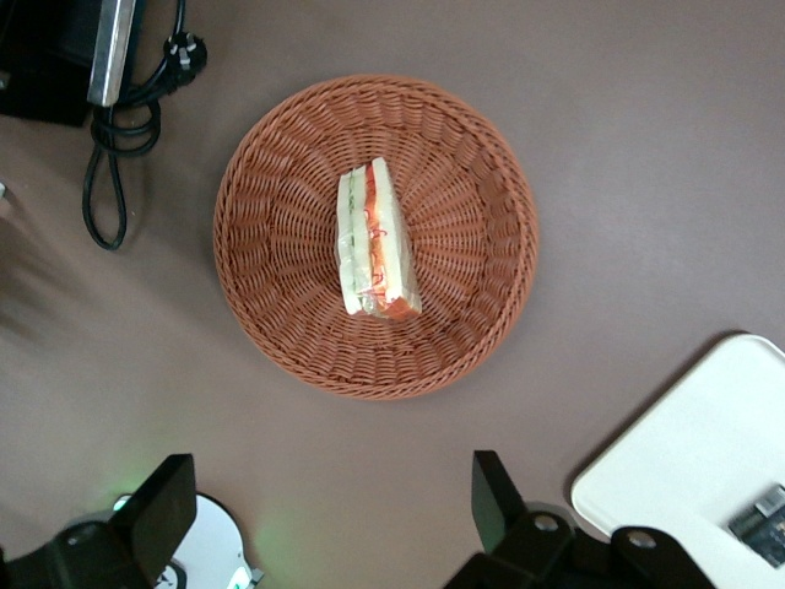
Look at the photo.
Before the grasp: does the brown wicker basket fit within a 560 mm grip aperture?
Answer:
yes
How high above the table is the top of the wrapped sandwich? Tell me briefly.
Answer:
It reaches 129 mm.
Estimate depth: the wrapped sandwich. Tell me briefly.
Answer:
Roughly 373 mm from the viewpoint.
